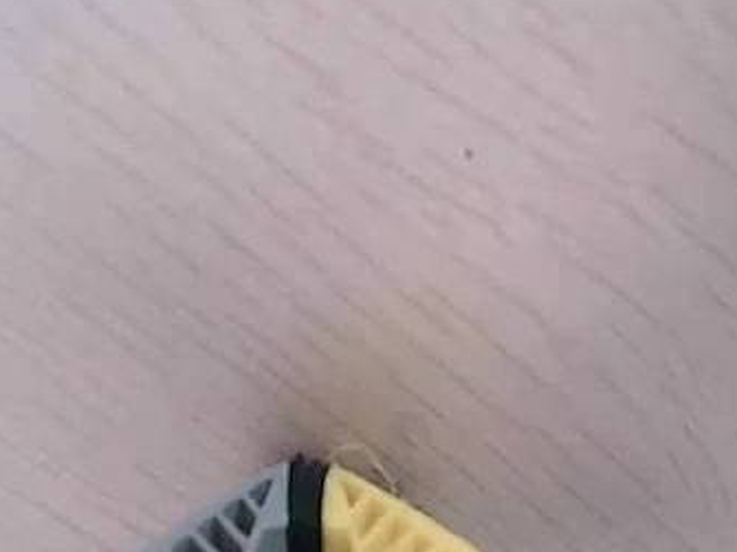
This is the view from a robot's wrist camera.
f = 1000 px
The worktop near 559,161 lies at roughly 10.1cm from the camera.
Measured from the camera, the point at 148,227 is 10.2cm away.
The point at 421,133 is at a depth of 9.9cm.
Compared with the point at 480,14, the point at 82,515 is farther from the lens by 2.7cm.
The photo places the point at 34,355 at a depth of 10.9cm.
